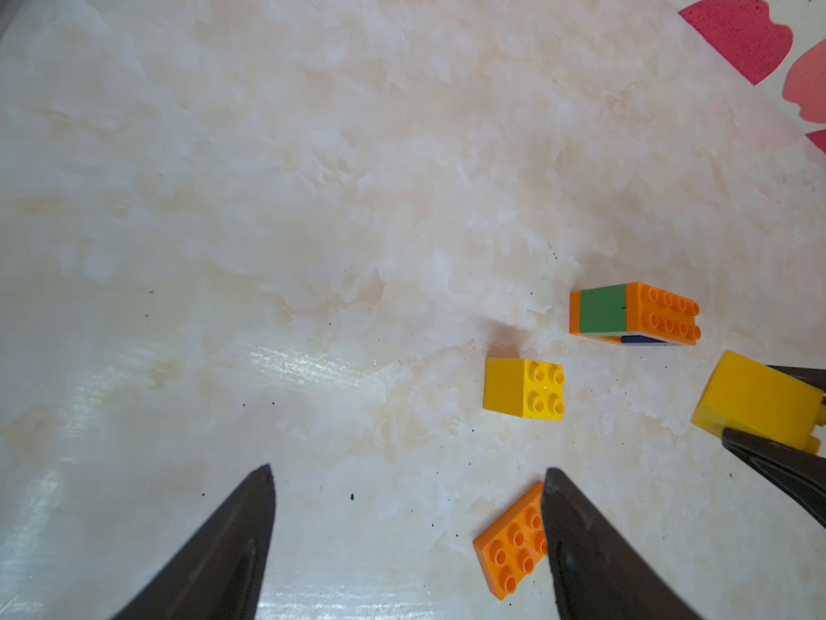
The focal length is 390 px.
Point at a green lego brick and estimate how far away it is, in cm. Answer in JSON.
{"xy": [603, 320], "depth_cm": 28.3}
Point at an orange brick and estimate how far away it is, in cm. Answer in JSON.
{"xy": [510, 548], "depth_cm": 23.8}
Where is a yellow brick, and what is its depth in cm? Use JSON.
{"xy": [522, 383], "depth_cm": 23.4}
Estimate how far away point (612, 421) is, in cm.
31.2
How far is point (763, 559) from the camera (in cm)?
37.1
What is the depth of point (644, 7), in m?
0.447
